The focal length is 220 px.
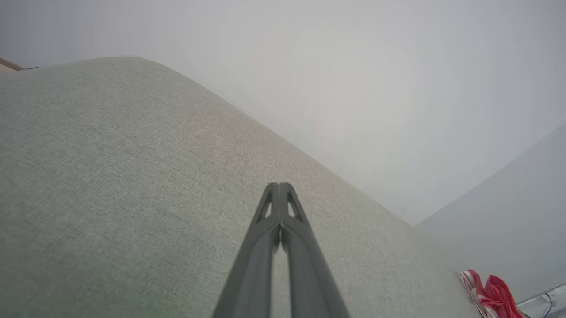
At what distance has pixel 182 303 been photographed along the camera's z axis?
0.154 m
